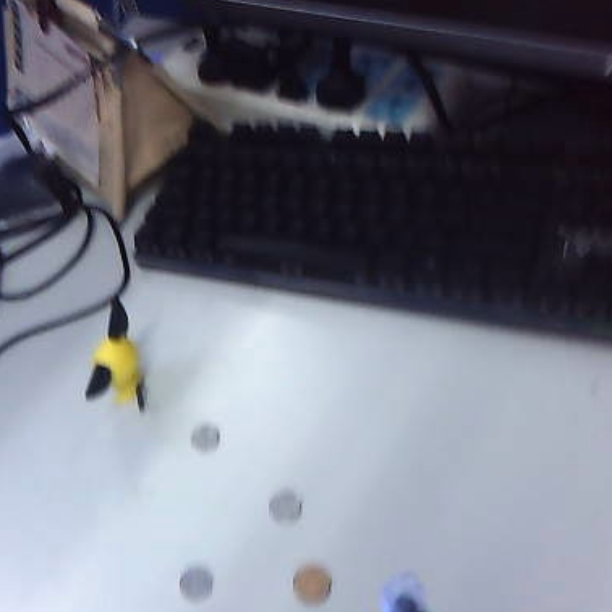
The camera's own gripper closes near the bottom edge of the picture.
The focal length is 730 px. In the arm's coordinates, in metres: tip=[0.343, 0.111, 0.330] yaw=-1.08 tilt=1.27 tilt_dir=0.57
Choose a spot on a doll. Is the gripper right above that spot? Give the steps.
Doll: at (117, 368)
Going straight down, the gripper lands: below the picture
Offset right in the picture ≈ -0.138 m
Offset up in the picture ≈ 0.240 m
Picture right, in the arm's axes = (cos(yaw), sin(yaw)) = (cos(-1.08), sin(-1.08)) = (0.471, -0.882)
Picture up, in the arm's axes = (-sin(yaw), cos(yaw)) = (0.882, 0.471)
Move = offset right · picture right + offset up · picture up = -0.138 · (0.471, -0.882) + 0.240 · (0.882, 0.471) = (0.147, 0.235) m
Goal = tip + move = (0.343, 0.111) + (0.147, 0.235) = (0.490, 0.346) m
Distance to move = √(0.147² + 0.235²) = 0.277 m
Lined up (within 0.02 m)? 0.277 ≥ 0.02, so no
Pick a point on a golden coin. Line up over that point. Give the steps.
Golden coin: at (314, 585)
Going straight down, the gripper lands: below the picture
Offset right in the picture ≈ -0.025 m
Offset up in the picture ≈ 0.116 m
Picture right, in the arm's axes = (cos(yaw), sin(yaw)) = (cos(-1.08), sin(-1.08)) = (0.471, -0.882)
Picture up, in the arm's axes = (-sin(yaw), cos(yaw)) = (0.882, 0.471)
Move = offset right · picture right + offset up · picture up = -0.025 · (0.471, -0.882) + 0.116 · (0.882, 0.471) = (0.091, 0.077) m
Goal = tip + move = (0.343, 0.111) + (0.091, 0.077) = (0.434, 0.188) m
Distance to move = √(0.091² + 0.077²) = 0.119 m
Lined up to begin with (within 0.02 m)? 0.119 ≥ 0.02, so no
